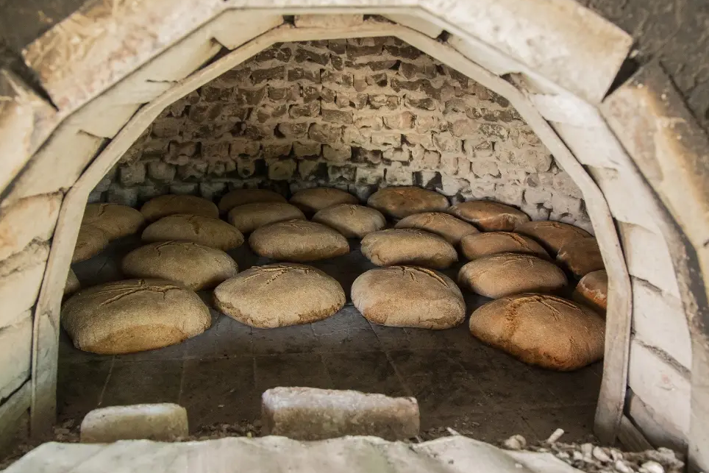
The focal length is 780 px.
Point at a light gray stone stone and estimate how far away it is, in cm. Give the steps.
Location: (338, 413)
Opposite edges: (262, 412), (418, 418)
Size in pixels = sqrt((418 - 262)^2 + (418 - 412)^2) = 156 px
Physical size: about 23.5 cm
Distance from the camera = focal length * physical size / size in pixels = 780 * 23.5 / 156 = 117.5 cm
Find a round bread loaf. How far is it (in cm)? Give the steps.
Location: (134, 316)
Opposite edges: (61, 320), (209, 313)
Size in pixels = sqrt((209 - 61)^2 + (320 - 313)^2) = 148 px
Physical size: about 32.2 cm
Distance from the camera = focal length * physical size / size in pixels = 780 * 32.2 / 148 = 169.7 cm
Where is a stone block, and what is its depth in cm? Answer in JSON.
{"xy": [674, 154], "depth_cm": 101.9}
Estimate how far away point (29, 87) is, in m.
0.978
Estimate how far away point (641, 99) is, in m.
1.019
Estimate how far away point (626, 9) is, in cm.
101.4
